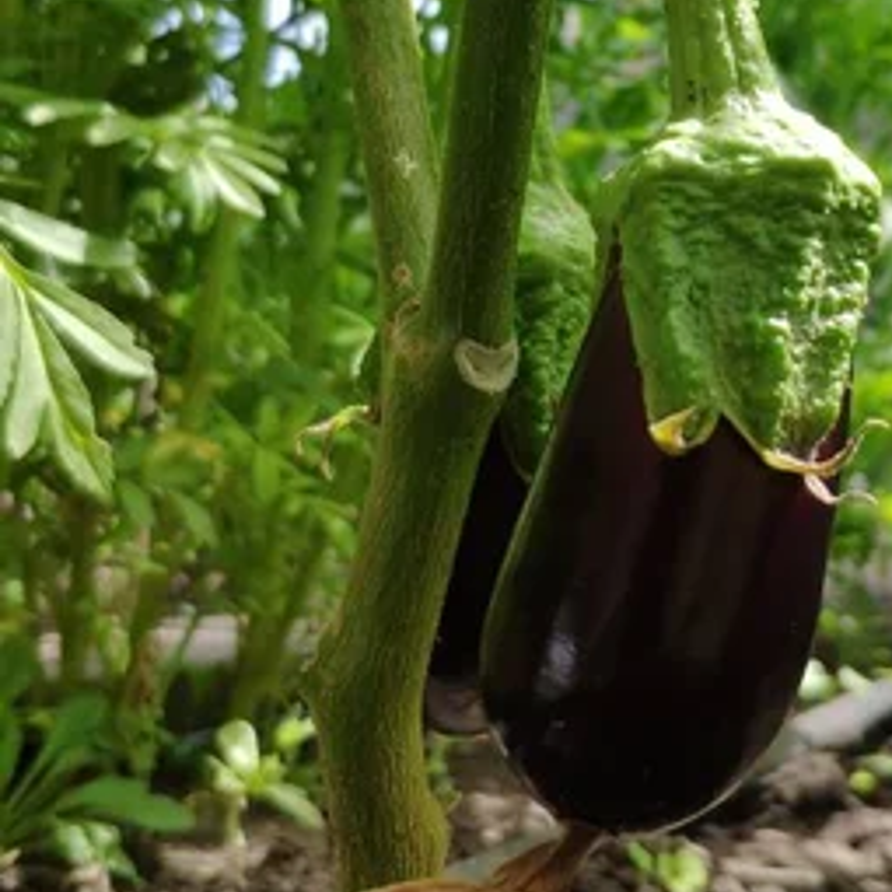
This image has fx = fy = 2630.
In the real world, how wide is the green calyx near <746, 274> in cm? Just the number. 4.0
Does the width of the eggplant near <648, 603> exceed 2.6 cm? Yes
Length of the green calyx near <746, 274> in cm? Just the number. 5.9
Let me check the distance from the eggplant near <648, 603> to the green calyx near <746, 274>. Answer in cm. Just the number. 5.8
